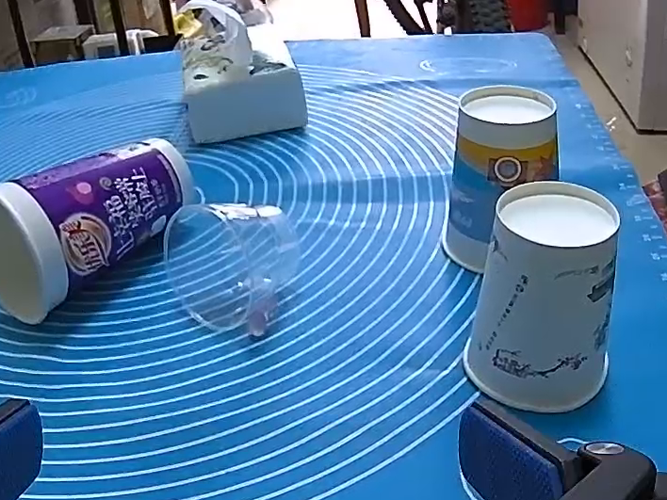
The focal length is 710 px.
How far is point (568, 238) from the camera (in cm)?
24.7
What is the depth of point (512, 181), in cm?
33.3
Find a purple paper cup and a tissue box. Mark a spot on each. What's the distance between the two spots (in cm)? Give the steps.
Purple paper cup: at (40, 233), depth ≈ 34.0 cm
Tissue box: at (228, 105), depth ≈ 52.4 cm
Offset in the image plane ≈ 13.0 cm
Depth offset = 52.4 - 34.0 = 18.4 cm
Distance = sqrt(offset in the image plane^2 + depth offset^2) = sqrt(13.0^2 + 18.4^2) = 22.5 cm
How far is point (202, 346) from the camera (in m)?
0.346
